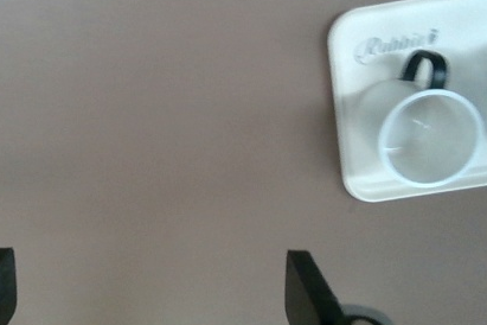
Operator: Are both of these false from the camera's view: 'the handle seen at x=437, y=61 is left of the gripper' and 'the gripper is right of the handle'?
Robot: yes
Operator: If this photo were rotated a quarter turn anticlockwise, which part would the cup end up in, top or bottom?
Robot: top
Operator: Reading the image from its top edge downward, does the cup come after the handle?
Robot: yes
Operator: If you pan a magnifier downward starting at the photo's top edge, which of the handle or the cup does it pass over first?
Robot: the handle
